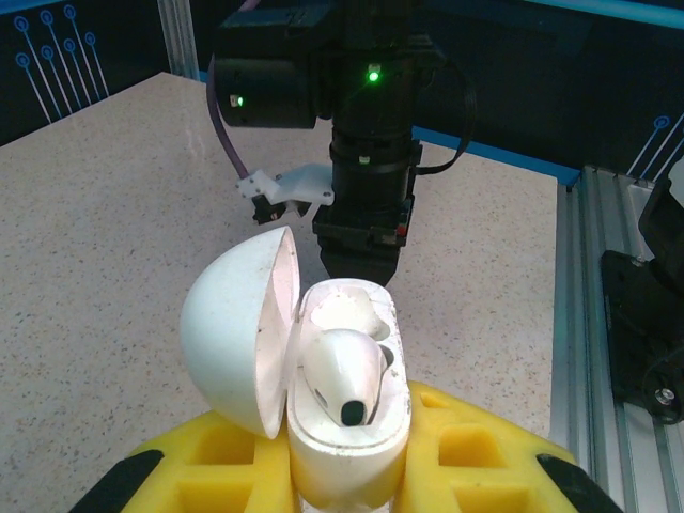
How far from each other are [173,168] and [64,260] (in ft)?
0.607

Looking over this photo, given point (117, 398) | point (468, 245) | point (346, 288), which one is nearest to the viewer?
point (346, 288)

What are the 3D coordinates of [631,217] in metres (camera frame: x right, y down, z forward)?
(0.383, -0.051, 0.545)

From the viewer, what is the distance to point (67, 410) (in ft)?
0.995

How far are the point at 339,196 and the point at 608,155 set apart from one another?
0.513 m

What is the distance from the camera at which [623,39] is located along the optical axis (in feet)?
1.725

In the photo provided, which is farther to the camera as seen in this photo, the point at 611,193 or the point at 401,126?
the point at 611,193

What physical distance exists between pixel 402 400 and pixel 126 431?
302 millimetres

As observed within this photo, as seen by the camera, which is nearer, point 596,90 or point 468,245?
point 468,245

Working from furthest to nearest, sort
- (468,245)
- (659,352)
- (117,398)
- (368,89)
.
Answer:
(468,245) > (659,352) > (117,398) > (368,89)

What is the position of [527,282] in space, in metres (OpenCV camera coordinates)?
(0.198, 0.029, 0.442)

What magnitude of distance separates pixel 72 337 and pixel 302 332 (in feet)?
1.160

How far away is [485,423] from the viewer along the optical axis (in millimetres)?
68

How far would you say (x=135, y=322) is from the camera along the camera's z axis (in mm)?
364

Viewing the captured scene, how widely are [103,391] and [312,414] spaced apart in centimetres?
32.0

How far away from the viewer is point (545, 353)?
0.377 m

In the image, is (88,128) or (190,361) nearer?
(190,361)

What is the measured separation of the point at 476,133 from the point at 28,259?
0.624 meters

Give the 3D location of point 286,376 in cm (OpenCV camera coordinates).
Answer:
(-0.9, 2.0, 7.0)

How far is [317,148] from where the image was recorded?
607 millimetres

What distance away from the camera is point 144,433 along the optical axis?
11.69 inches

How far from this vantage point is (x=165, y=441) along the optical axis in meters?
0.064

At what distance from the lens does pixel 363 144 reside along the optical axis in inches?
10.85
